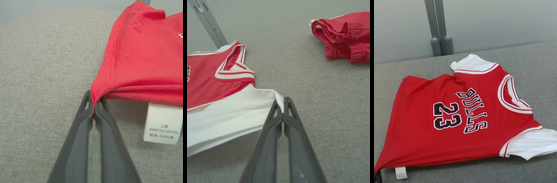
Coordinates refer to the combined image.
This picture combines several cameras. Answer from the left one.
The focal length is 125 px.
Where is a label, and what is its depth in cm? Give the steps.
Location: (163, 123)
Endpoints: (161, 143), (166, 105)
Size in the image = sqrt((166 - 161)**2 + (143 - 105)**2) = 38 px
Actual size ~ 3.2 cm
Depth = focal length * actual size / size in the image = 125 * 3.2 / 38 = 10.5 cm
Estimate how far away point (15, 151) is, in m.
0.119
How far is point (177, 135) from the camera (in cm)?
9.8
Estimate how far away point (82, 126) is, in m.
0.070
